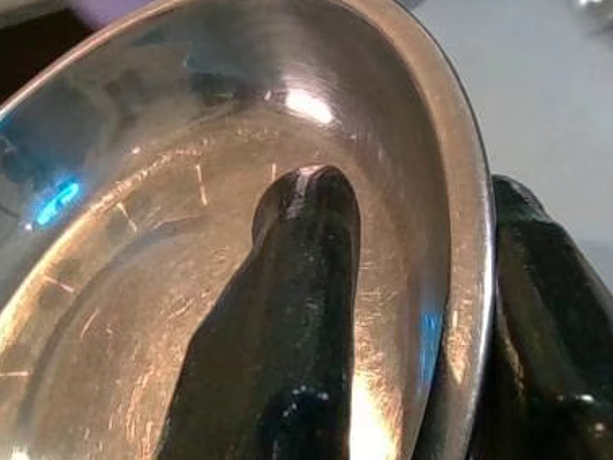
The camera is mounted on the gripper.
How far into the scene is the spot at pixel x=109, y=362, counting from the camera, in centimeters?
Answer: 16.1
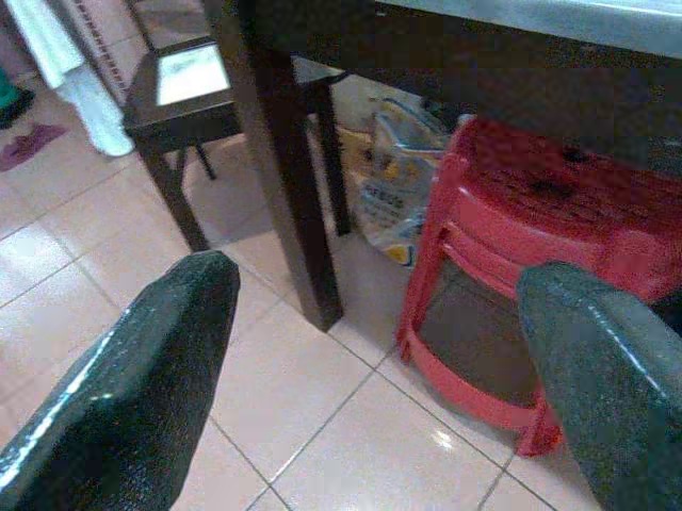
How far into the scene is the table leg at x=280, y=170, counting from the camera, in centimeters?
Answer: 59.0
